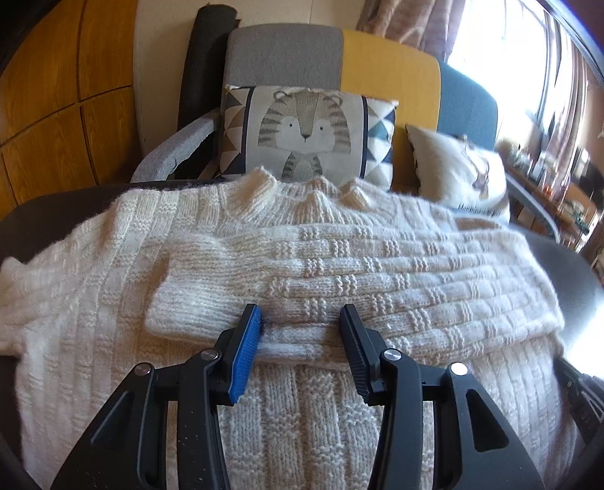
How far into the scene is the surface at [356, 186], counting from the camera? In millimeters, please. 207 mm
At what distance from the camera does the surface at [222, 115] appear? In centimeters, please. 61.8 cm
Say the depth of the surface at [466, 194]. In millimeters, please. 590 mm
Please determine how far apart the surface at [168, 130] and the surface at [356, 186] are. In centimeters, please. 112.9 cm
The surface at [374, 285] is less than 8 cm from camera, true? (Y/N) N
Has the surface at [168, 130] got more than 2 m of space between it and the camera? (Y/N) N
